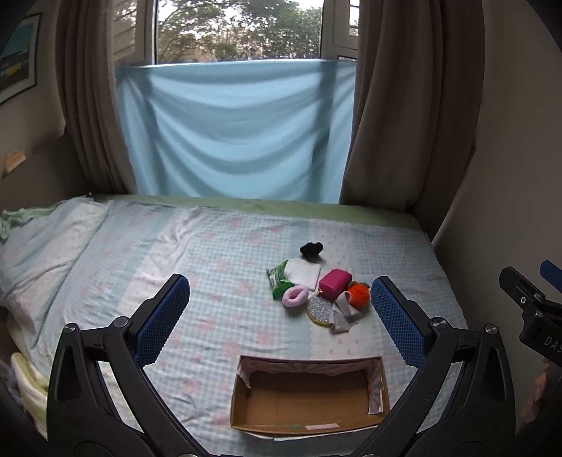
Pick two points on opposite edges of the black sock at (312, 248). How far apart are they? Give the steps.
Actual size ≈ 7.7 cm
Edge pixels: (301, 253), (323, 245)
Size in pixels = √((323 - 301)² + (253 - 245)²) = 23 px
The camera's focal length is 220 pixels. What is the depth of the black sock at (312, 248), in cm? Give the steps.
Distance = focal length × actual size / size in pixels = 220 × 7.7 / 23 = 73.7 cm
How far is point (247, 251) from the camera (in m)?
0.736
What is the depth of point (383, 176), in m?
0.859
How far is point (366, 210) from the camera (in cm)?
93.9
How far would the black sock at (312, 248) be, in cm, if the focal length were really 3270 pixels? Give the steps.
Distance = focal length × actual size / size in pixels = 3270 × 7.7 / 23 = 1094.7 cm
